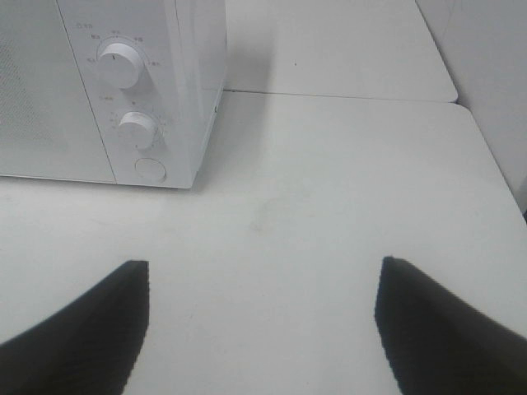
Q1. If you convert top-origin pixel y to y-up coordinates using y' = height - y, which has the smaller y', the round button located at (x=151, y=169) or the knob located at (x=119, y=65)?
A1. The round button

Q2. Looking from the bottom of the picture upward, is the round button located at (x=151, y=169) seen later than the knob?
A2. No

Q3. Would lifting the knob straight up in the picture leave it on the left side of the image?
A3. Yes

